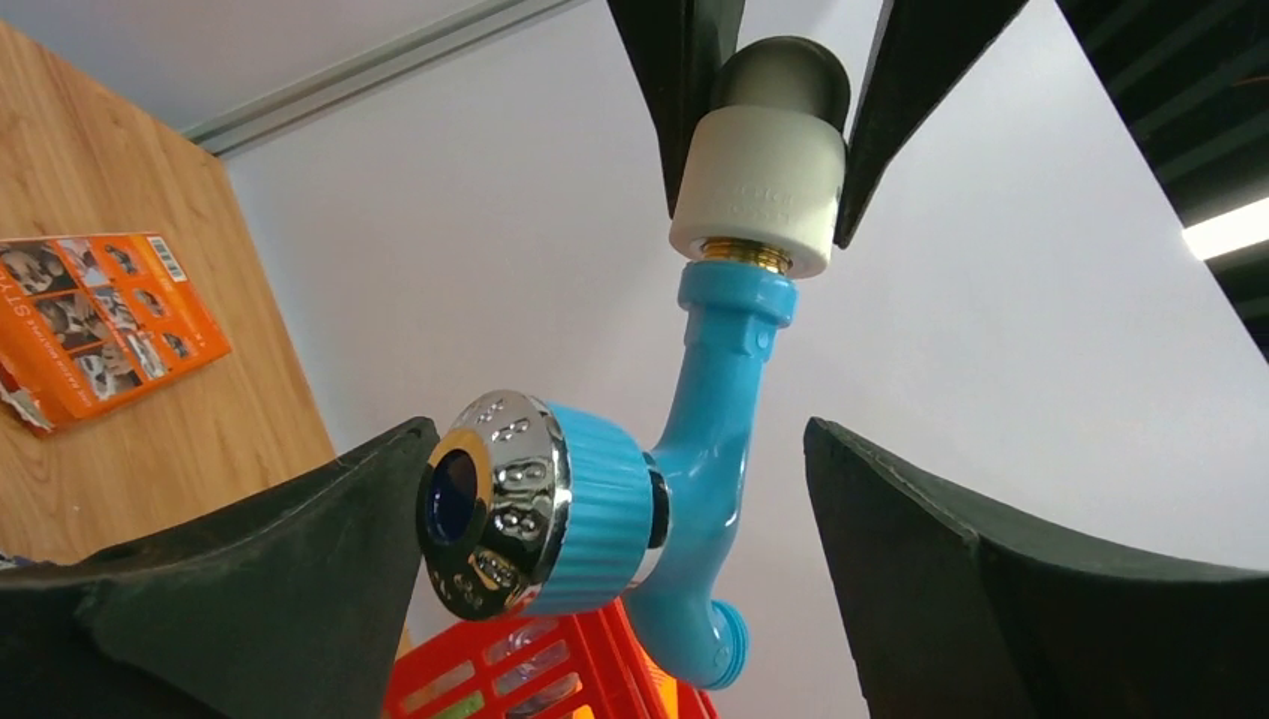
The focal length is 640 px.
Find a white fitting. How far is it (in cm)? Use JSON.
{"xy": [759, 193], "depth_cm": 13.3}
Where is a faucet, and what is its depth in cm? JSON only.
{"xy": [570, 520], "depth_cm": 9.7}
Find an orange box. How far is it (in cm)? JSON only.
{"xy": [108, 325], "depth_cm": 37.9}
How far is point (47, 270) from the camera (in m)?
0.35
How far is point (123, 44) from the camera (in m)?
0.56
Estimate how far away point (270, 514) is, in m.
0.09
